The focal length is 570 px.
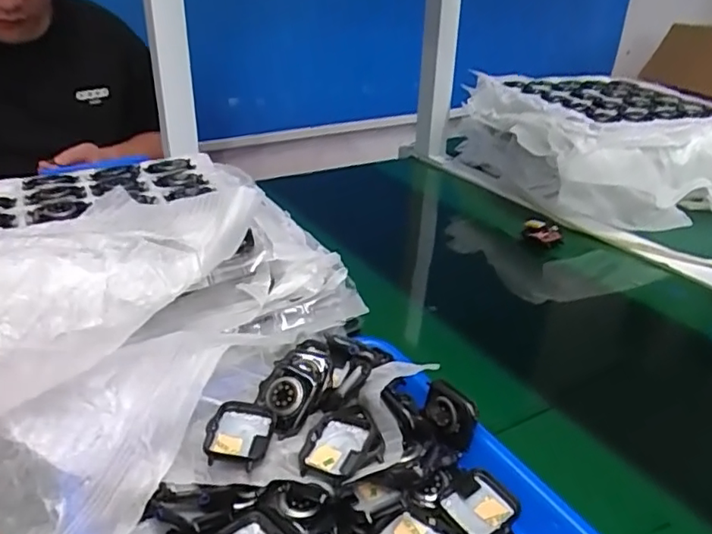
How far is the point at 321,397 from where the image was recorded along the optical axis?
0.380 m

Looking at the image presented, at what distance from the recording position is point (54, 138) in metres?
1.070

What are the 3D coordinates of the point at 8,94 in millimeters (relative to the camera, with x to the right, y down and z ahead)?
(-617, -306, 1006)

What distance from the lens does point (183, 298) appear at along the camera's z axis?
1.344ft

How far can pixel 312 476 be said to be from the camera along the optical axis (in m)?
0.333

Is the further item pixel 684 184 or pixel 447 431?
pixel 684 184

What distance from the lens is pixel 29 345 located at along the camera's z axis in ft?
1.062

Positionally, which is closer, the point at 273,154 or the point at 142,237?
the point at 142,237

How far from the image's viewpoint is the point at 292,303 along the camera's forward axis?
439mm

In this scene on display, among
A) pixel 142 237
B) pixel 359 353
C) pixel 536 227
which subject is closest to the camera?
pixel 142 237

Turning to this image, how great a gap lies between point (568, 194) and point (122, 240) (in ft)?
1.829

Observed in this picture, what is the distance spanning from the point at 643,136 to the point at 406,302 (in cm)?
37.3

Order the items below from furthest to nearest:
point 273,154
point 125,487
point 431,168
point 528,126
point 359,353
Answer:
1. point 273,154
2. point 431,168
3. point 528,126
4. point 359,353
5. point 125,487

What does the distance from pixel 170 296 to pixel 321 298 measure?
132 mm

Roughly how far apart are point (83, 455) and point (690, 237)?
0.760 m

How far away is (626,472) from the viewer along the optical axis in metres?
0.384

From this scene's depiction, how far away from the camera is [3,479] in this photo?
318mm

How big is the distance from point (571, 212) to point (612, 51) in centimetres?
134.0

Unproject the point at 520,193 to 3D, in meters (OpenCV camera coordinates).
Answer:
(0.229, -0.102, 0.806)

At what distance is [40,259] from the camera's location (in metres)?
0.341

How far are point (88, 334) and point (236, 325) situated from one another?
107 mm

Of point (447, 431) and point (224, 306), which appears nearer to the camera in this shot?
point (447, 431)

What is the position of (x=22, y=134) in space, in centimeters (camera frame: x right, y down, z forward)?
(-63.9, -25.3, 108.5)
